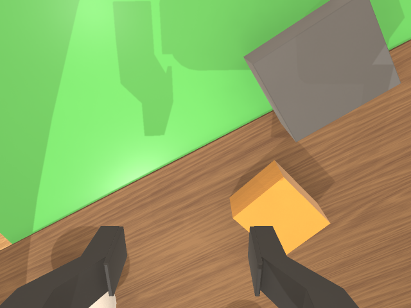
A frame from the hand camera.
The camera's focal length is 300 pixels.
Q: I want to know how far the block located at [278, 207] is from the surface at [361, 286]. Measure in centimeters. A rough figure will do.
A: Around 13 centimeters.
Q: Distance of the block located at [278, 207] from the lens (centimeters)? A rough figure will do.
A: 19 centimeters.
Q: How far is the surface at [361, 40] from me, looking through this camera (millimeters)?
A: 144 millimeters.
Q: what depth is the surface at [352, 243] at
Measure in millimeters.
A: Roughly 236 millimeters from the viewpoint.
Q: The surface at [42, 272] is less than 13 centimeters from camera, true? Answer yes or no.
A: no
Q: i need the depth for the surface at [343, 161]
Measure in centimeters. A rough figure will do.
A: Maybe 21 centimeters.
